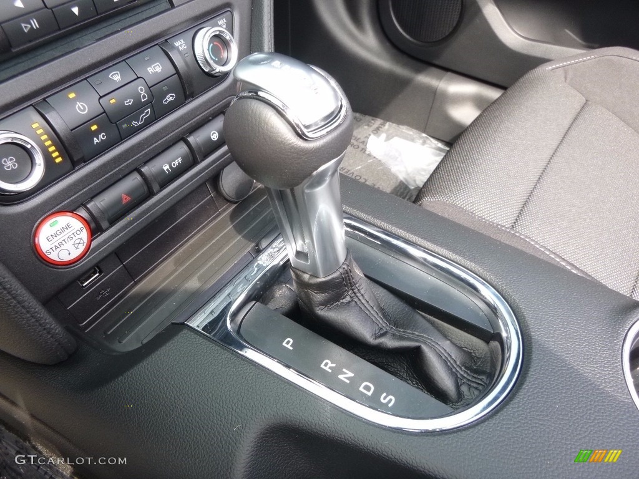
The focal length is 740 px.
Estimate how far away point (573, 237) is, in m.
0.572
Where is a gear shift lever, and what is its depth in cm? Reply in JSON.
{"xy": [311, 219], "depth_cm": 40.8}
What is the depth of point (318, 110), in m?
0.354
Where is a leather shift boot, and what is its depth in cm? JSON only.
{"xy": [391, 329], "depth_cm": 46.9}
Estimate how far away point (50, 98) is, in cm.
41.0
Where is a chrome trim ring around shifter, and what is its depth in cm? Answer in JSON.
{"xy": [432, 263], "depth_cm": 49.8}
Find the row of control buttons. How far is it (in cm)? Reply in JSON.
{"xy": [122, 196], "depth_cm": 45.6}
